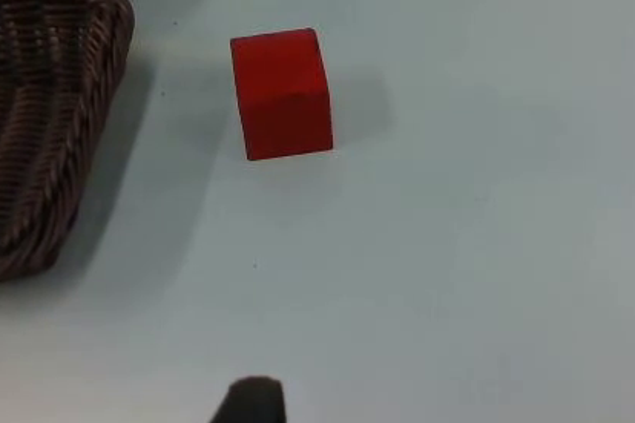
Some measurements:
- width of the red cube in scene: 5 cm
- the red cube depth (from camera): 48 cm
- the red cube major axis length: 7 cm
